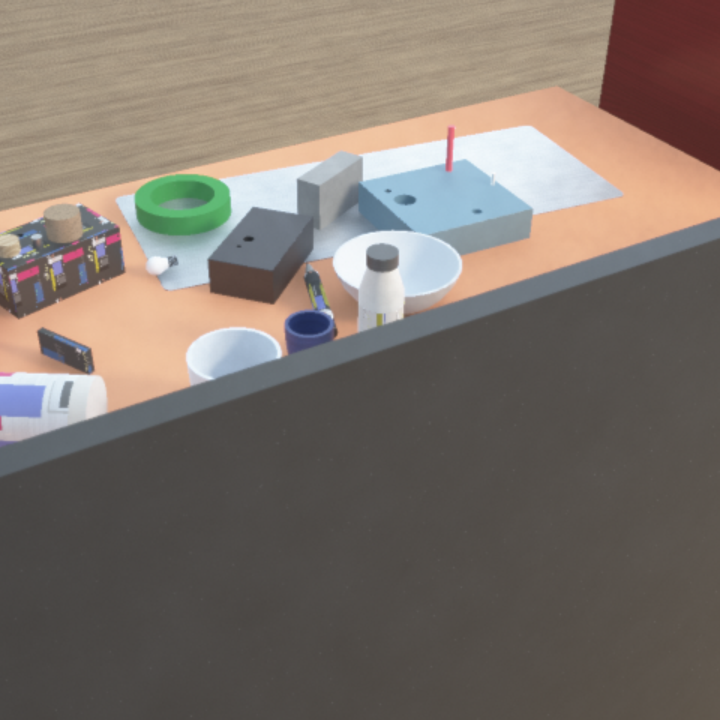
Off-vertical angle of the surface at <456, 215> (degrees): 90
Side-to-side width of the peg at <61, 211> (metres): 0.037
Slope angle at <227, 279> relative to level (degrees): 90
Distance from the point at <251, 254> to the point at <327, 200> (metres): 0.163
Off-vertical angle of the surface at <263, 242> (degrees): 90
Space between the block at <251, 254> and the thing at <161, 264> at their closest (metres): 0.051
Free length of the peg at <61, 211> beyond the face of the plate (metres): 0.027
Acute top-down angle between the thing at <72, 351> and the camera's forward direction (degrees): 58
